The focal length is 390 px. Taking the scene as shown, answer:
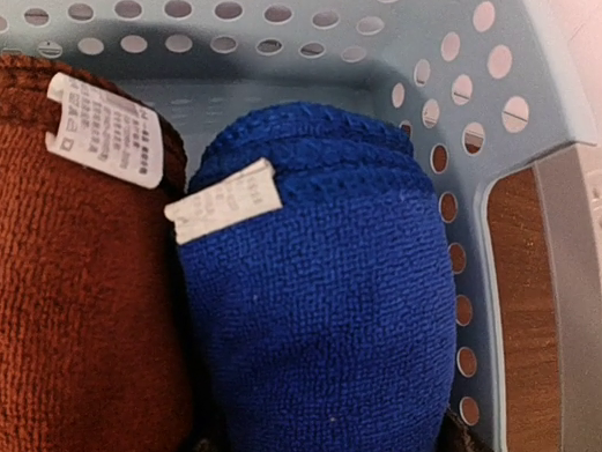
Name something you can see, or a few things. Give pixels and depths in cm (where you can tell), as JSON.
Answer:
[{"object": "basket", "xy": [298, 12]}, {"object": "blue towel", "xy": [321, 325], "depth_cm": 6.2}, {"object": "rust-brown towel", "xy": [54, 325]}, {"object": "white tag", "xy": [104, 128]}]

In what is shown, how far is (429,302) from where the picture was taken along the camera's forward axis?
0.067 metres

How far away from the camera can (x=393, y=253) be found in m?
0.065

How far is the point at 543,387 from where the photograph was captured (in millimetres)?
144

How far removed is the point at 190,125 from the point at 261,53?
35mm

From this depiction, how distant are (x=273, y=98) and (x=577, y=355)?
124 millimetres

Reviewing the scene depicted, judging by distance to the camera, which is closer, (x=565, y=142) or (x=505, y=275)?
(x=565, y=142)

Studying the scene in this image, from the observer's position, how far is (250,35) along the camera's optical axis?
0.115 meters

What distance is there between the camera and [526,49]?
0.232 ft

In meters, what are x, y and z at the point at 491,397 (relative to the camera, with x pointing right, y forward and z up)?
(0.047, 0.084, -0.043)

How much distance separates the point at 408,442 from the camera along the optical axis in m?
0.064

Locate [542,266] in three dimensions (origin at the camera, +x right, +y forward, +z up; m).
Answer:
(0.113, 0.159, -0.019)

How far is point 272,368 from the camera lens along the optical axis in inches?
2.52

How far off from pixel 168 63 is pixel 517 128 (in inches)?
4.36

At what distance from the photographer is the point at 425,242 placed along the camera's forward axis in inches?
2.71

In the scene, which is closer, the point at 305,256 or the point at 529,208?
the point at 305,256

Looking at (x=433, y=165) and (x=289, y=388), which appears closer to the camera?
(x=289, y=388)

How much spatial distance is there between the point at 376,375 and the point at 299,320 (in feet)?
0.053
